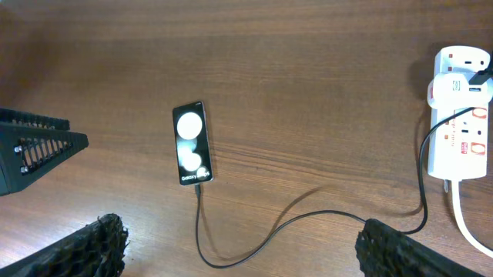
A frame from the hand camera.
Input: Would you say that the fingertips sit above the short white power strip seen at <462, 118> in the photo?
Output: no
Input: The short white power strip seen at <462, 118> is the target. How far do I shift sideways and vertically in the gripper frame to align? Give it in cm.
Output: right by 32.1, down by 5.5
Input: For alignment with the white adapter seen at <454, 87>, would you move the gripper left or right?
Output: right
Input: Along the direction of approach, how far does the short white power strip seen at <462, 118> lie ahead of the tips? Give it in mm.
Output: 275
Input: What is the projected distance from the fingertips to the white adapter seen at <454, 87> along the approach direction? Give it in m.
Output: 0.277
